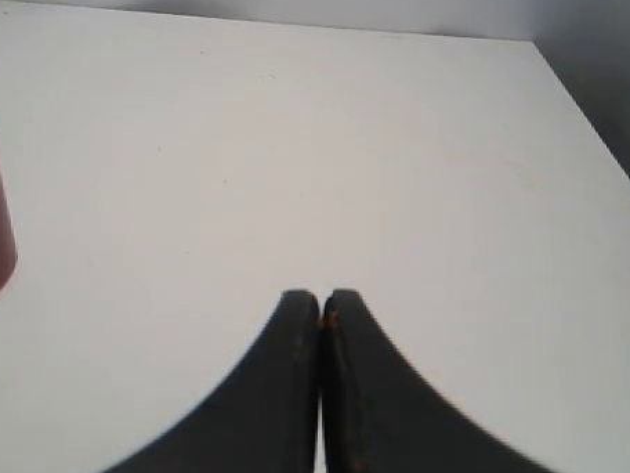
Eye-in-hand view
Question: In this image, which is closer: the point at [33, 393] or the point at [598, 266]? Answer in JSON.
Answer: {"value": "point at [33, 393]"}

Question: The point at [39, 109] and the point at [69, 401]: which is further from the camera? Answer in JSON.
Answer: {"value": "point at [39, 109]"}

Question: How far into the scene is the point at [487, 404], counting from the camera? Give it in meters. Answer in JSON.
Answer: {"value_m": 0.340}

Question: Let me know the depth of the point at [575, 303]. Give it in meters. Answer in JSON.
Answer: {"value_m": 0.404}

Question: Camera-to-point at [294, 264] range? Give it in meters. Answer in JSON.
Answer: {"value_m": 0.406}

